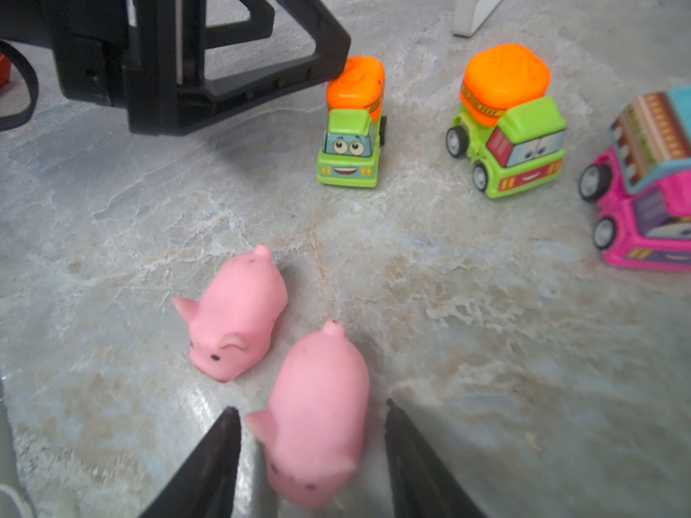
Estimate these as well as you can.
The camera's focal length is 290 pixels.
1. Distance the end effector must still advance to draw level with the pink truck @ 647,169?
3.0 cm
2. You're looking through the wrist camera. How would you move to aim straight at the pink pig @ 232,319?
Left by 2.7 cm, up by 2.4 cm
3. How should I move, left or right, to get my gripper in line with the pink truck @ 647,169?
Right
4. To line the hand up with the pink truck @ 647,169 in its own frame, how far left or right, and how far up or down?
Right by 10.6 cm, up by 7.0 cm
